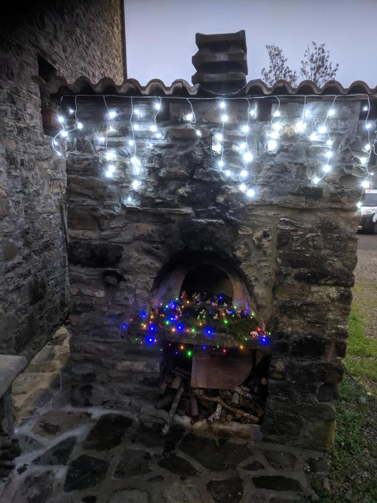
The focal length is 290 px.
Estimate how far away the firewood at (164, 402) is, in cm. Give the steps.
Endpoints: (156, 408), (174, 394)
True span: about 27.5 cm
Apparent span = sqrt((174 - 156)^2 + (408 - 394)^2) = 23 px
Depth = focal length * true span / apparent span = 290 * 27.5 / 23 = 346.7 cm
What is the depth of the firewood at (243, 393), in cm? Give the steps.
Endpoints: (235, 387), (254, 398)
True span: about 26.0 cm
Apparent span = sqrt((254 - 235)^2 + (398 - 387)^2) = 22 px
Depth = focal length * true span / apparent span = 290 * 26.0 / 22 = 342.7 cm
